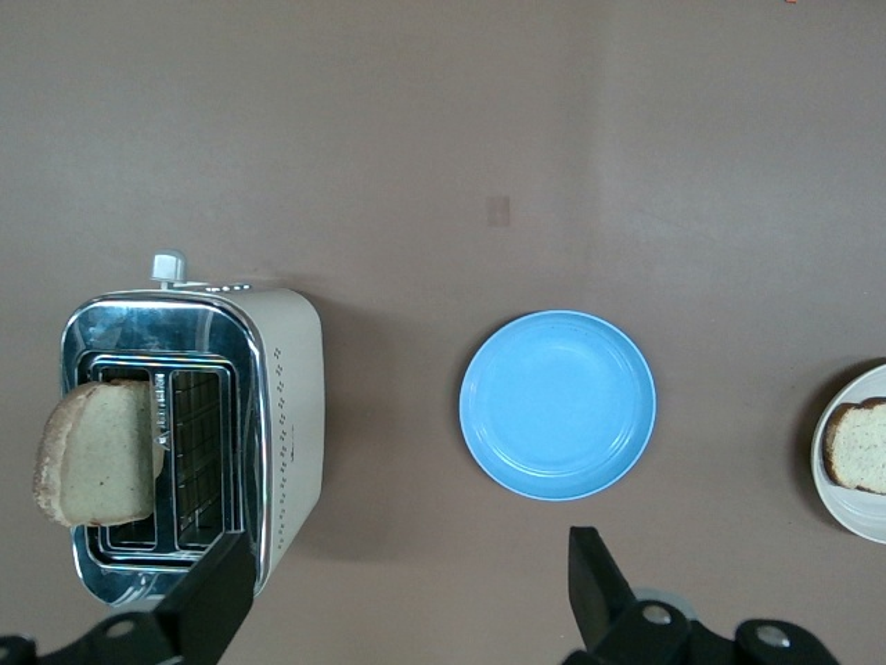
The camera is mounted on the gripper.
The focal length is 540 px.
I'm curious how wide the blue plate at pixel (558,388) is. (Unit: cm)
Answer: 20
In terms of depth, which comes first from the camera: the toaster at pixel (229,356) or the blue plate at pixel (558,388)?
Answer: toaster
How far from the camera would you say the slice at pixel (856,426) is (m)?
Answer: 0.54
